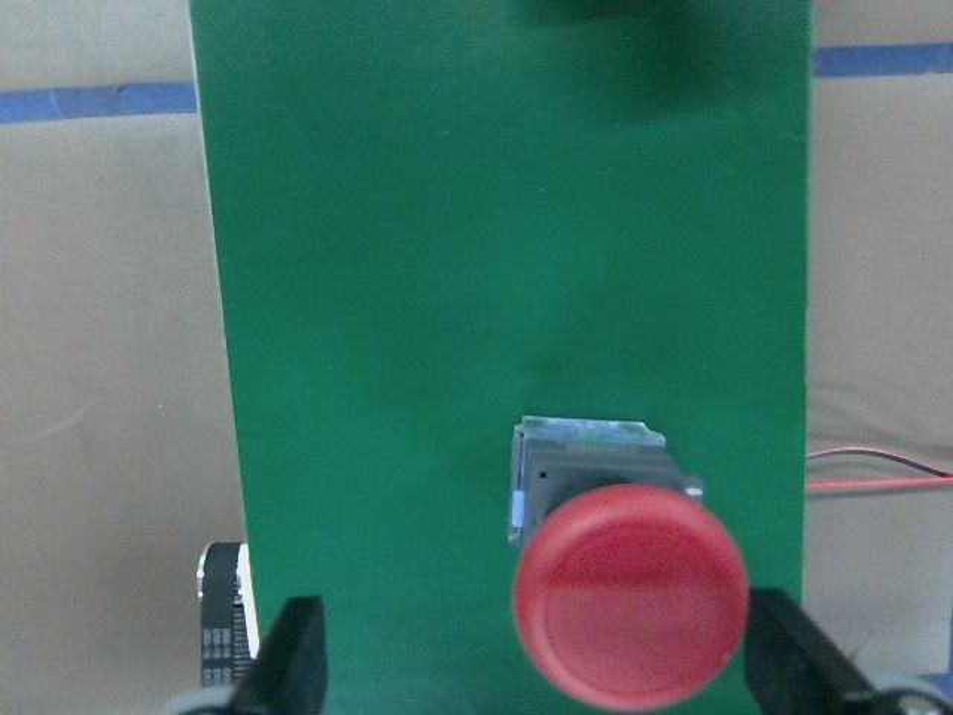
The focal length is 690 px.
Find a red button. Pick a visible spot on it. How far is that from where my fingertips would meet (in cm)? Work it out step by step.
Where the fingertips would meet: at (530, 607), depth ≈ 16.0 cm
Red button: at (630, 589), depth ≈ 13.0 cm
Ahead = object depth - fingertip depth = 13.0 - 16.0 = -3.0 cm
Right of the fingertips ≈ 1.6 cm
Down from the fingertips ≈ -1.4 cm
Distance = sqrt(ahead^2 + right^2 + down^2) = sqrt((-3.0)^2 + 1.6^2 + (-1.4)^2) = 3.7 cm
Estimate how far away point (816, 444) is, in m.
0.26
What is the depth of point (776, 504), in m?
0.18
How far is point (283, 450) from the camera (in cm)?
18.2
